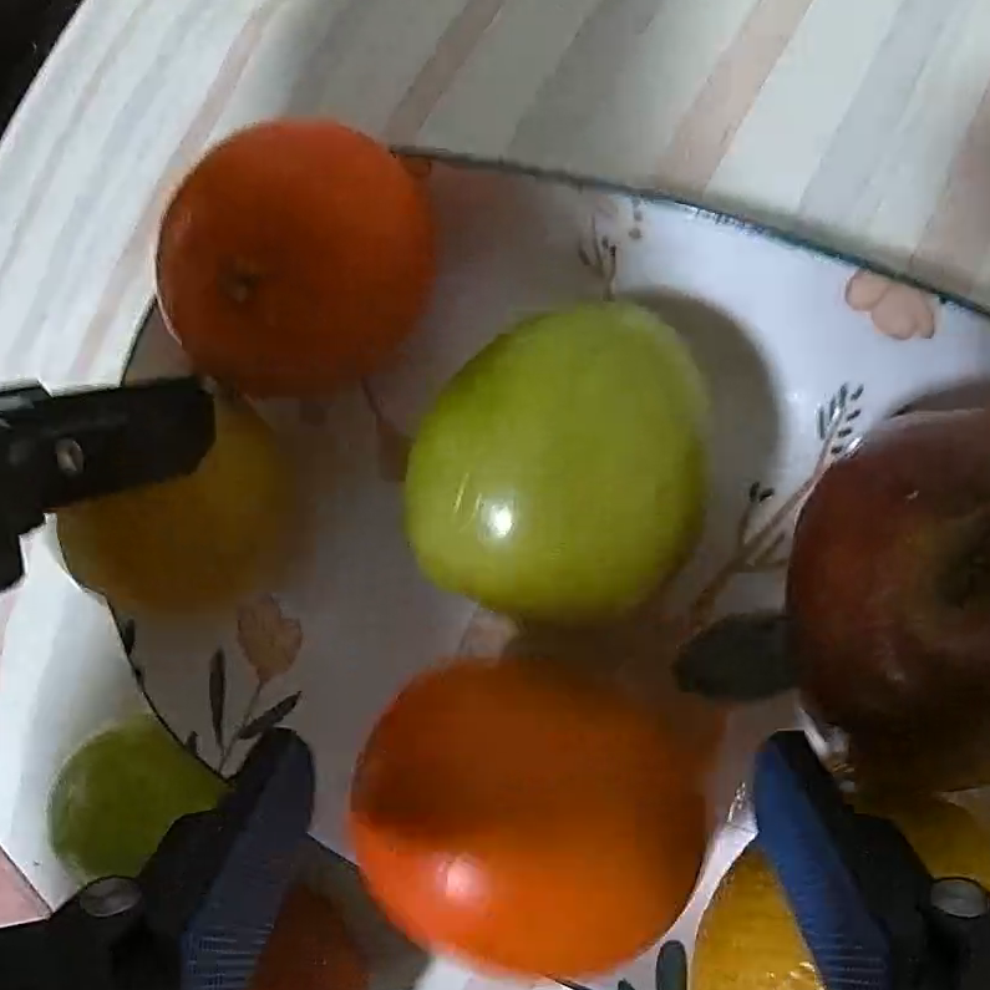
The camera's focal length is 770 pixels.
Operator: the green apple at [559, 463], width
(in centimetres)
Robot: I'd estimate 5.0 cm.
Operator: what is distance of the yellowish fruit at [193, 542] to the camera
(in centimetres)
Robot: Its depth is about 13.9 cm.
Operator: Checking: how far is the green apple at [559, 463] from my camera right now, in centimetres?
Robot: Roughly 11.8 cm.
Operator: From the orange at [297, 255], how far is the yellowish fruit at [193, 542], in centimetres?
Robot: 5.8 cm or so.
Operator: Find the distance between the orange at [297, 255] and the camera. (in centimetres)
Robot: Close to 13.3 cm.
